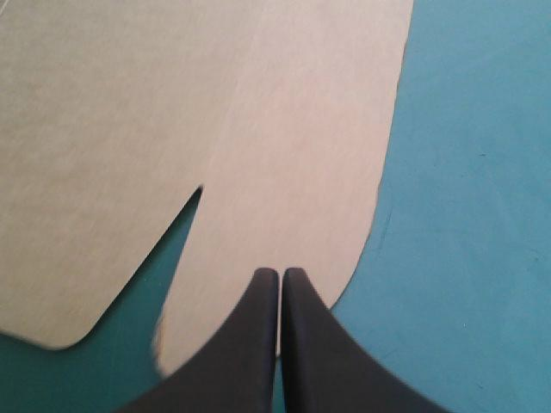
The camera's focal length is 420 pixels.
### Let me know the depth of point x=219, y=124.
Depth: 26.0 centimetres.

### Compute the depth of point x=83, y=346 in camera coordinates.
About 21.7 centimetres from the camera.

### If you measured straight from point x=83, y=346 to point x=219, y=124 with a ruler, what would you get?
I get 14.1 centimetres.

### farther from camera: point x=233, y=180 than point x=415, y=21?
No.

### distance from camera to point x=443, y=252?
Looks like 22.5 centimetres.

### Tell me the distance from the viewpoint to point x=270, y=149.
Looks like 25.2 centimetres.

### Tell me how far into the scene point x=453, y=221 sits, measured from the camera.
Somewhere near 23.1 centimetres.

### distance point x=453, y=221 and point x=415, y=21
Estimated: 14.1 centimetres.

